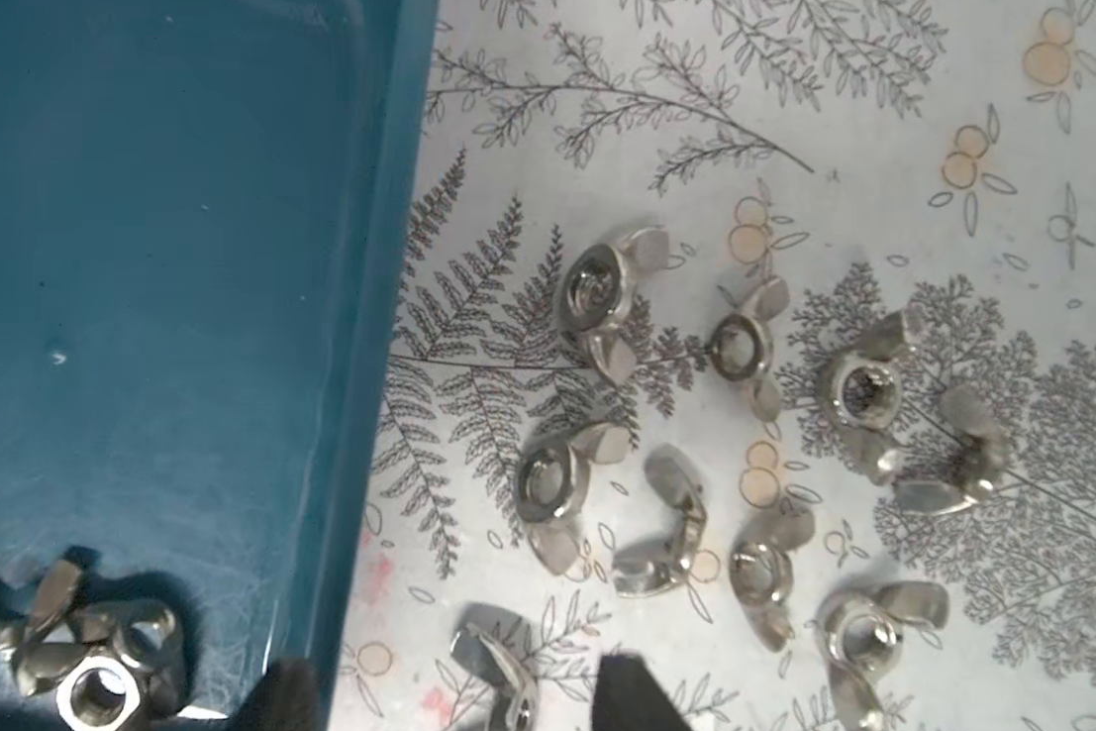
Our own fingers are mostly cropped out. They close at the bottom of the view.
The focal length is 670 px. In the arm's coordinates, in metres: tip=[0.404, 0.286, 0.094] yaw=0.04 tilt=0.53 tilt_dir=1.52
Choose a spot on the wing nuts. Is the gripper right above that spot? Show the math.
Wing nuts: pixel (87, 678)
Spot straight below the gripper: (441, 548)
Gap right in the image ≈ -0.085 m
Gap up in the image ≈ -0.027 m
Image right, in the arm's axes = (cos(yaw), sin(yaw)) = (cos(0.04), sin(0.04)) = (0.999, 0.040)
Image up, in the arm's axes = (-sin(yaw), cos(yaw)) = (-0.040, 0.999)
Move = gap right × image right + gap up × image up = -0.085 × (0.999, 0.040) + (-0.027) × (-0.040, 0.999) = (-0.084, -0.030) m
Target = tip + move = (0.404, 0.286) + (-0.084, -0.030) = (0.320, 0.256) m
Length of the move = √((-0.084)² + (-0.030)²) = 0.089 m
Lined up (within 0.02 m)? 0.089 ≥ 0.02, so no
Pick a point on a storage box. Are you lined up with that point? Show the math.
Storage box: pixel (77, 184)
Spot straight below the gripper: (441, 548)
Gap right in the image ≈ -0.090 m
Gap up in the image ≈ 0.085 m
Image right, in the arm's axes = (cos(yaw), sin(yaw)) = (cos(0.04), sin(0.04)) = (0.999, 0.040)
Image up, in the arm's axes = (-sin(yaw), cos(yaw)) = (-0.040, 0.999)
Move = gap right × image right + gap up × image up = -0.090 × (0.999, 0.040) + 0.085 × (-0.040, 0.999) = (-0.093, 0.081) m
Target = tip + move = (0.404, 0.286) + (-0.093, 0.081) = (0.311, 0.367) m
Length of the move = √((-0.093)² + 0.081²) = 0.123 m
Lined up (within 0.02 m)? 0.123 ≥ 0.02, so no
